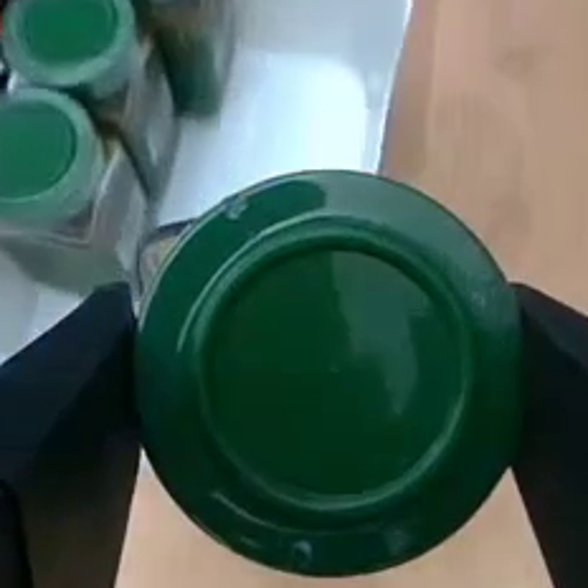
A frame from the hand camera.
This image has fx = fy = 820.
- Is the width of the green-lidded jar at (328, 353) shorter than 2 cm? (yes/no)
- No.
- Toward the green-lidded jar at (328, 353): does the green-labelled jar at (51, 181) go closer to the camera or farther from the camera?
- Closer.
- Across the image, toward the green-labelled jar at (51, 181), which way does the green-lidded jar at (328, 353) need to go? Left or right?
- Left.
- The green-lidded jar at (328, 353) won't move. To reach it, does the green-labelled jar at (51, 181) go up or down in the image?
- Down.
